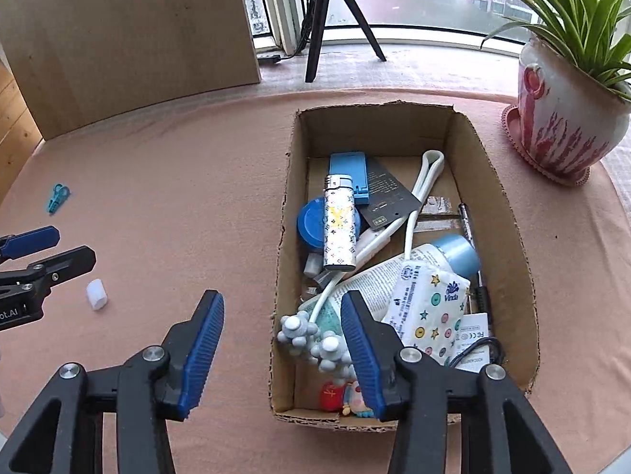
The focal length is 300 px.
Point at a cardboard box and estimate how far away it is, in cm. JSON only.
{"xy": [395, 133], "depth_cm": 27.5}
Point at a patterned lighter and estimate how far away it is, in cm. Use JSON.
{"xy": [339, 255], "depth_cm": 20.0}
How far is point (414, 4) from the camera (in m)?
0.413
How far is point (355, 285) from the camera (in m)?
0.201
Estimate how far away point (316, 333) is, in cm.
15.9
